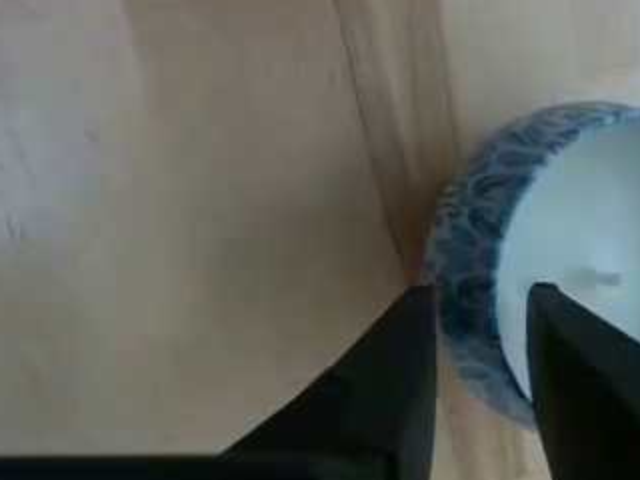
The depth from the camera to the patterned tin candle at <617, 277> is 0.12 m.
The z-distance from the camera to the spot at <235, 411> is 0.13 m.
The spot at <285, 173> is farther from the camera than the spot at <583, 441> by 0.05 m.
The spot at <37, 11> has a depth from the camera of 0.12 m.
